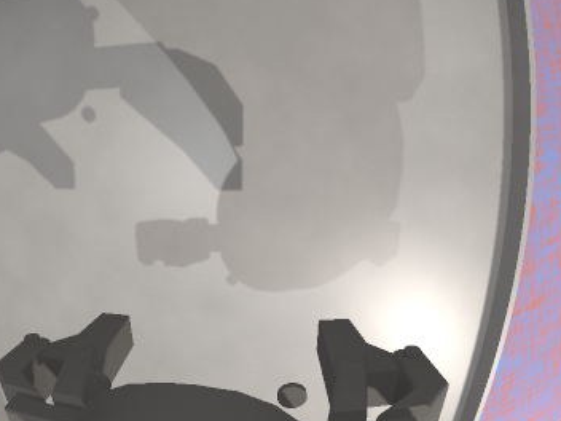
Q: At what distance from the camera does the tray seen at (236, 161) appear? Use m. No need to be exact. Return JSON.
A: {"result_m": 0.15}
Q: From the tray seen at (236, 161), how far is the spot at (517, 123)? Use m. No need to be exact. Return JSON.
A: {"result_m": 0.13}
Q: What distance is the spot at (437, 102) from the camera at? Use m. No need to be exact. Return JSON.
A: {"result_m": 0.15}
Q: At what distance from the camera does the spot at (504, 308) appear? Use m. No need to be exact. Return JSON.
A: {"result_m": 0.16}
Q: How far does the camera sit from the spot at (418, 179)? Use m. No need to be exact. Return JSON.
A: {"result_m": 0.16}
Q: Depth of the spot at (134, 153) from the viewer? Use m. No need to be exact. Return JSON.
A: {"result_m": 0.15}
Q: If you measured straight from the spot at (418, 179) to the spot at (437, 102) with a ruler, what would you get? Use m. No need to be exact. Return JSON.
A: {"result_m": 0.03}
